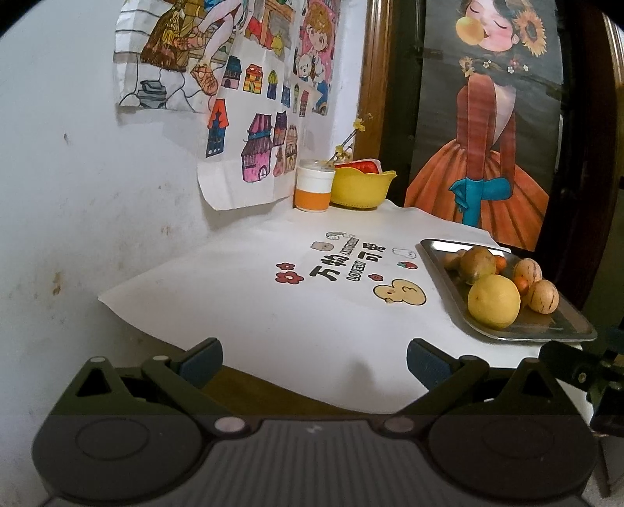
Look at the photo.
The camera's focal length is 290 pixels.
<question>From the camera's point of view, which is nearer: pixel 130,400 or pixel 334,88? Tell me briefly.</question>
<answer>Pixel 130,400, it seems.</answer>
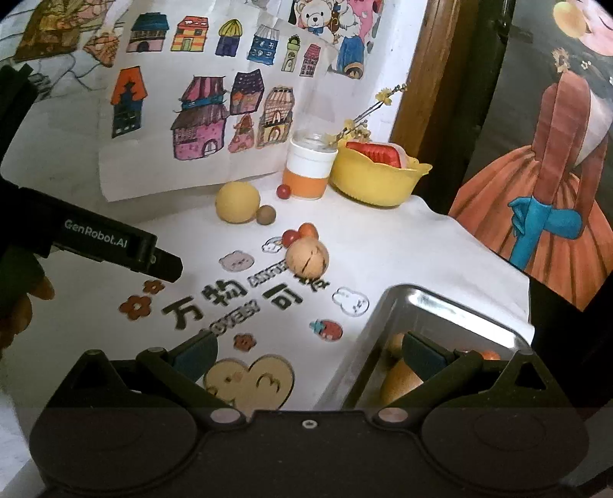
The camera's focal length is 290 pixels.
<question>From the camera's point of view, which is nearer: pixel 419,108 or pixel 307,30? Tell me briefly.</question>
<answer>Pixel 307,30, it seems.</answer>
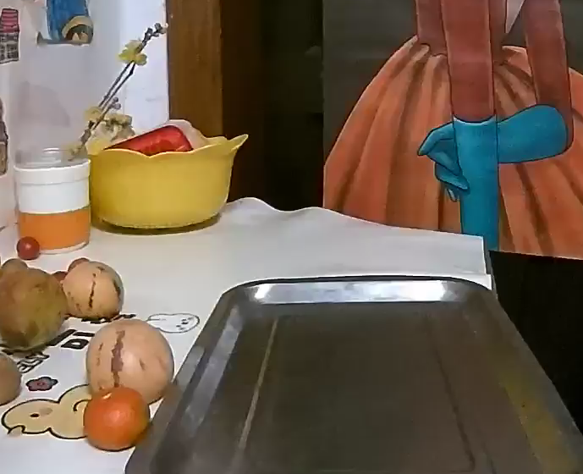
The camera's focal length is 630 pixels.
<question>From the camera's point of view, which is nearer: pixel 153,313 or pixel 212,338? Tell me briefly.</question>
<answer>Pixel 212,338, it seems.</answer>
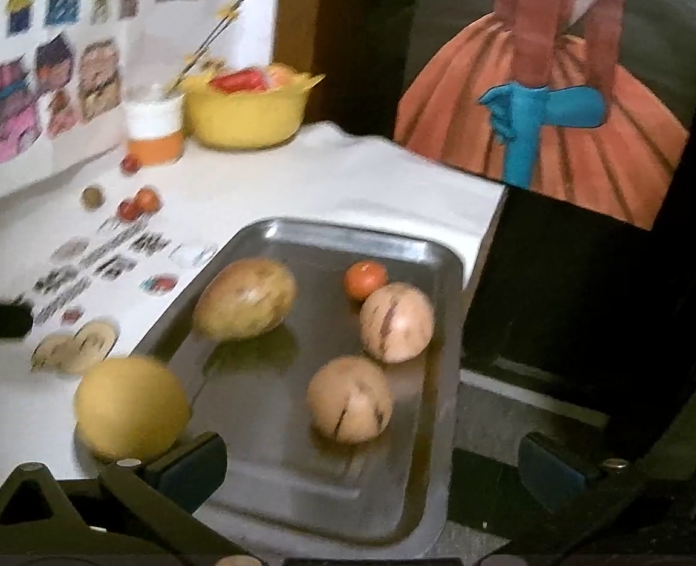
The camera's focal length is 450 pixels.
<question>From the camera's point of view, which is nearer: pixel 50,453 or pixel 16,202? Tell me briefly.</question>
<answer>Pixel 50,453, it seems.</answer>
